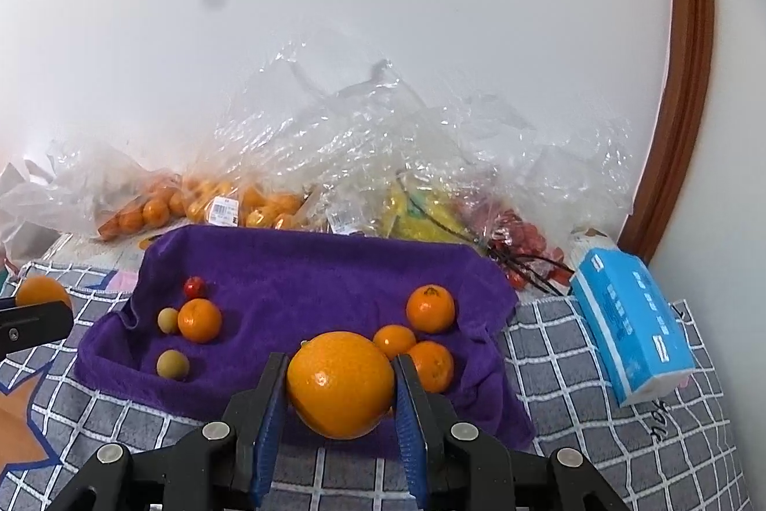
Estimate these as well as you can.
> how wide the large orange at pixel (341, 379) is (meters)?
Approx. 0.032 meters
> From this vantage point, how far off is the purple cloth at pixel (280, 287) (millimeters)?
Approx. 364 millimeters
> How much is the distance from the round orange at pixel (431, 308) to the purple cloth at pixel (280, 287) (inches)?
Approx. 6.1 inches
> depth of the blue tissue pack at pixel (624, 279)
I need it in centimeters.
Approx. 26.8 centimeters
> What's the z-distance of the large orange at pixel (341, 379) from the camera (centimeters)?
Approx. 9.9 centimeters
